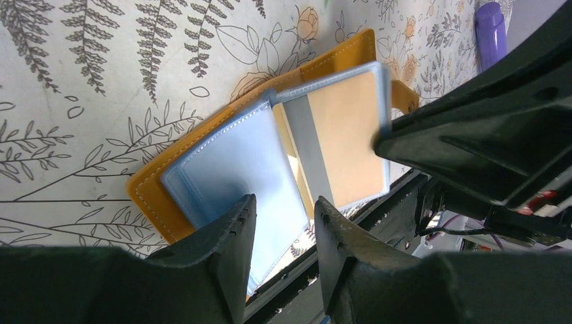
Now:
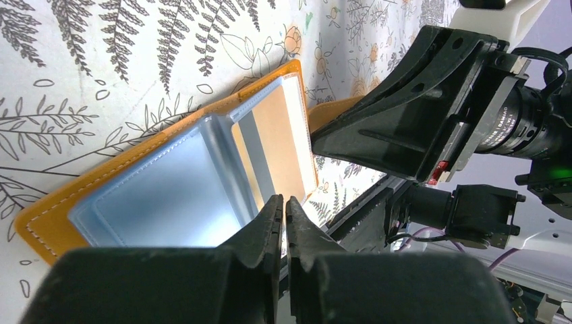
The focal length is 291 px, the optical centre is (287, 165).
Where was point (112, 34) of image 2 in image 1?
[81, 42]
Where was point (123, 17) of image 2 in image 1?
[91, 21]
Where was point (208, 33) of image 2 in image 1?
[201, 27]
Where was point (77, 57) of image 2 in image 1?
[40, 72]
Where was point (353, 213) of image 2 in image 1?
[380, 204]
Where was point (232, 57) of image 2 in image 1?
[232, 52]
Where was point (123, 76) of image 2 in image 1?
[98, 89]
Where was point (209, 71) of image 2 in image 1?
[204, 72]
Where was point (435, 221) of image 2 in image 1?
[474, 212]
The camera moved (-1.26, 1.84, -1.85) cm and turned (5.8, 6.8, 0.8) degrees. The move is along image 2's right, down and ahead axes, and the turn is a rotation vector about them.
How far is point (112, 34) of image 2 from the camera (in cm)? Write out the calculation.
In image 1: (81, 42)
Lens distortion: small
Corrected for the turn = (81, 42) rotated by (-5.8, -6.8, -0.8) degrees = (32, 69)
Parallax in x = 32 - 112 = -80 px
Pixels from centre = 32 - 287 = -255 px
Depth = (focal length · move right - pixels from centre · move ahead) / parallax = (291 · (-1.26) - (-255) · (-1.85)) / (-80) = (-366.66 - 471.75) / (-80) = -838.41 / (-80) = 10.5 cm
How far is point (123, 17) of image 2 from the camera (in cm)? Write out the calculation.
In image 1: (91, 21)
Lens distortion: small
Corrected for the turn = (91, 21) rotated by (-5.8, -6.8, -0.8) degrees = (45, 48)
Parallax in x = 45 - 123 = -78 px
Pixels from centre = 45 - 287 = -242 px
Depth = (focal length · move right - pixels from centre · move ahead) / parallax = (291 · (-1.26) - (-242) · (-1.85)) / (-78) = (-366.66 - 447.7) / (-78) = -814.36 / (-78) = 10.4 cm
